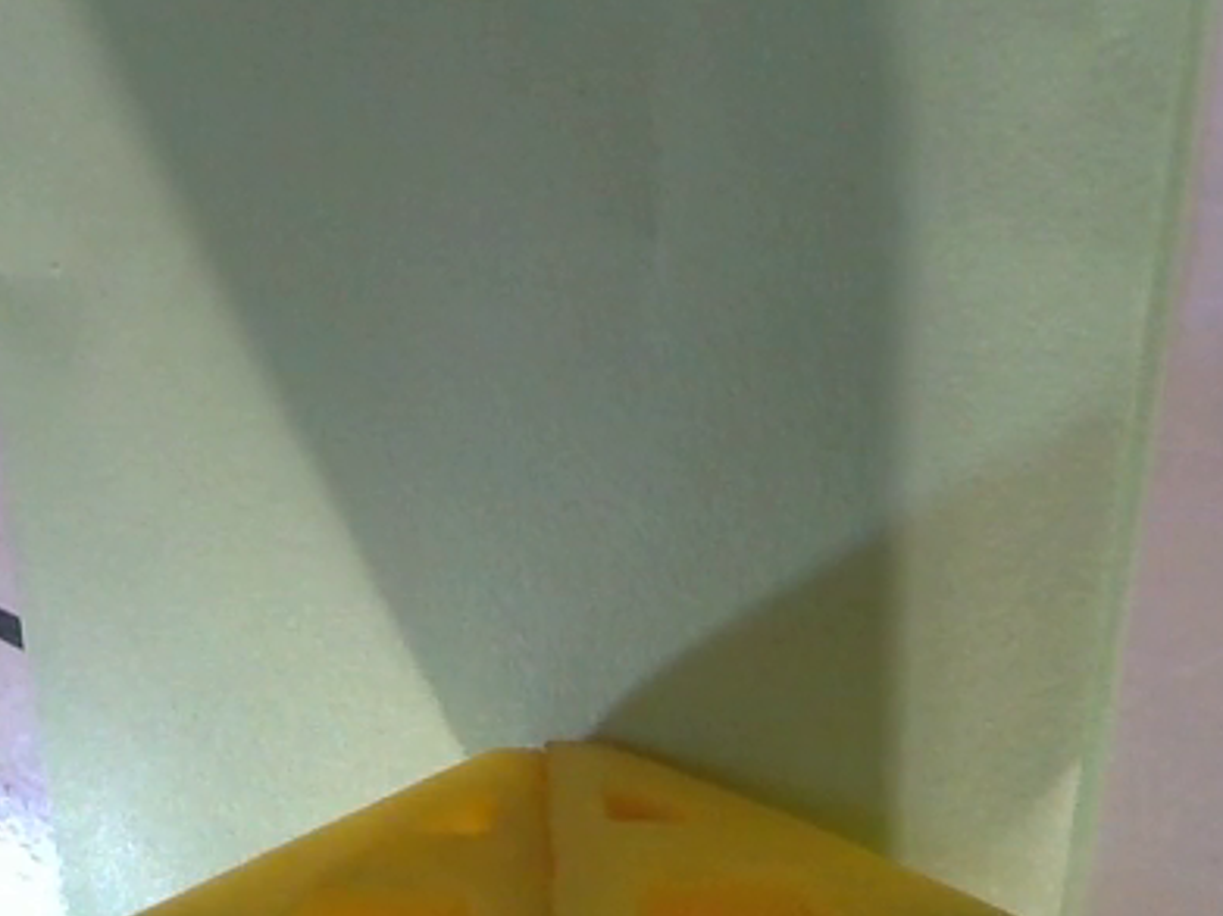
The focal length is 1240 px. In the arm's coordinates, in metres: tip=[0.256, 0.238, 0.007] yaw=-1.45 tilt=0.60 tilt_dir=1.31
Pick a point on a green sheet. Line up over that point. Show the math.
Green sheet: at (555, 195)
Spot straight below the gripper: (560, 803)
Gap right in the picture ~ 0.002 m
Gap up in the picture ~ 0.047 m
Picture right, in the arm's axes = (cos(yaw), sin(yaw)) = (cos(-1.45), sin(-1.45)) = (0.121, -0.993)
Picture up, in the arm's axes = (-sin(yaw), cos(yaw)) = (0.993, 0.121)
Move = gap right * picture right + gap up * picture up = 0.002 * (0.121, -0.993) + 0.047 * (0.993, 0.121) = (0.047, 0.004) m
New position = tip + move = (0.256, 0.238) + (0.047, 0.004) = (0.303, 0.242) m
Length of the move = sqrt(0.047**2 + 0.004**2) = 0.047 m
Already lined up (within 0.02 m)? 0.047 >= 0.02, so no
